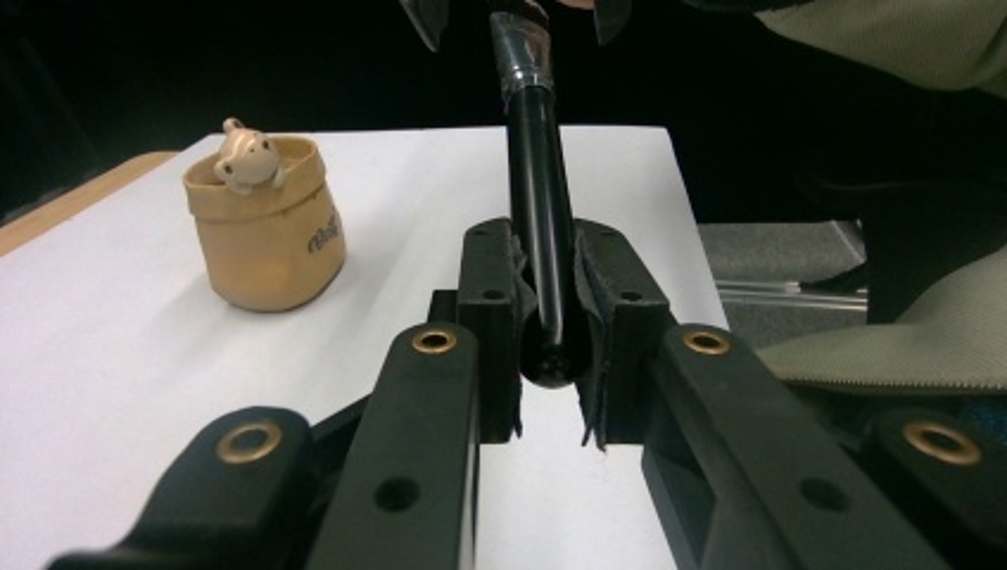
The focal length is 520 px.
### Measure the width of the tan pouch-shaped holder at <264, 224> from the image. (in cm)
7.3 centimeters

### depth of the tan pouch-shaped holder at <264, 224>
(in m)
0.273 meters

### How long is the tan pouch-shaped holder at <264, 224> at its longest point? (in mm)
106 millimeters

